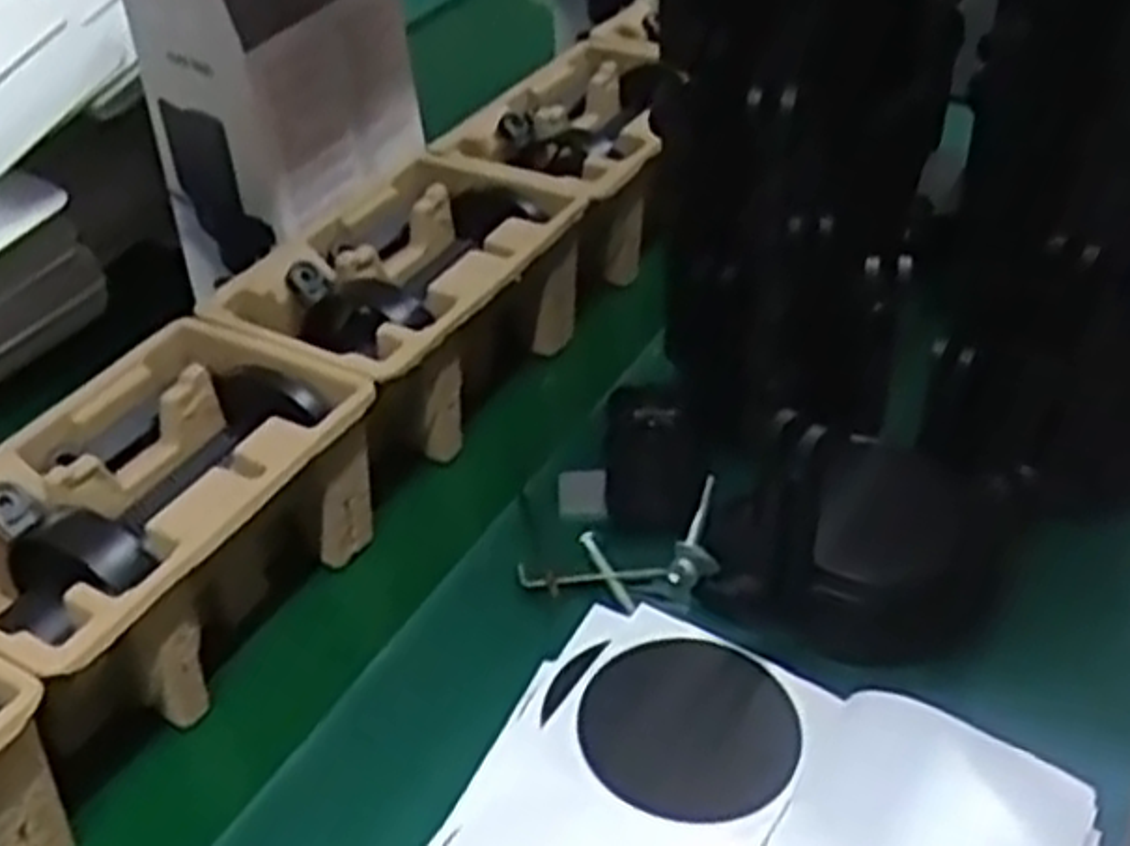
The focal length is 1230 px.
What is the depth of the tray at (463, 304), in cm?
77.6
